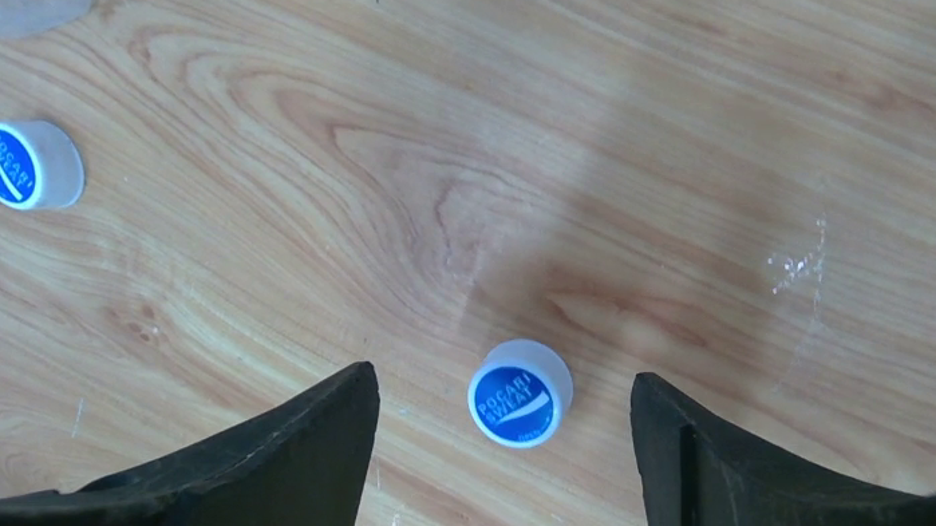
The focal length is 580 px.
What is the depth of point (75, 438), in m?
0.25
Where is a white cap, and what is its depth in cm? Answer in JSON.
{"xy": [31, 170], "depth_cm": 19.3}
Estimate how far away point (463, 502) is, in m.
0.20
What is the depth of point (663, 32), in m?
0.14
